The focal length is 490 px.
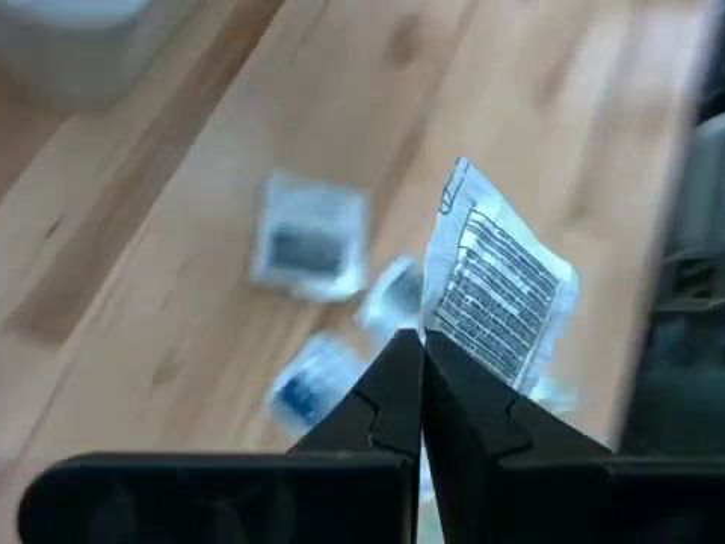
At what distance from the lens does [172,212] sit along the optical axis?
0.688 ft

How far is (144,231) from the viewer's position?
20.3cm

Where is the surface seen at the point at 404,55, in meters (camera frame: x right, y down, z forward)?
(0.024, -0.123, 0.278)

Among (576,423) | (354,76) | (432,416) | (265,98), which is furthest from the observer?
(576,423)

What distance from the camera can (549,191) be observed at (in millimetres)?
322

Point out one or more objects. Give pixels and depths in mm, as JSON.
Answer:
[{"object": "white packet", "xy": [500, 295], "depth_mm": 135}, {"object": "wooden table", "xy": [145, 227], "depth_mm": 204}]

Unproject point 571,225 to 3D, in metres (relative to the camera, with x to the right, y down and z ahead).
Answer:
(0.143, -0.031, 0.329)

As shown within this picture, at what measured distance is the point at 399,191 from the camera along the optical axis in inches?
10.46

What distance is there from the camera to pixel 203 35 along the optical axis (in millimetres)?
224

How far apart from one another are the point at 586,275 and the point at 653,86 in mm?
188

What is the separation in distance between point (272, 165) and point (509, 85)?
17.6 cm

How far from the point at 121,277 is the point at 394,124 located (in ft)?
0.52

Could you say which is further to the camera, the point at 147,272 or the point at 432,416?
the point at 147,272

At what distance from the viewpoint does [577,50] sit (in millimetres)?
354

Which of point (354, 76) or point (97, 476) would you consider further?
point (354, 76)

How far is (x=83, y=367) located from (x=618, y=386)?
323mm

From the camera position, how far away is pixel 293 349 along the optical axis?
22.7 centimetres

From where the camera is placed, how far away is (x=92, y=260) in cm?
19.3
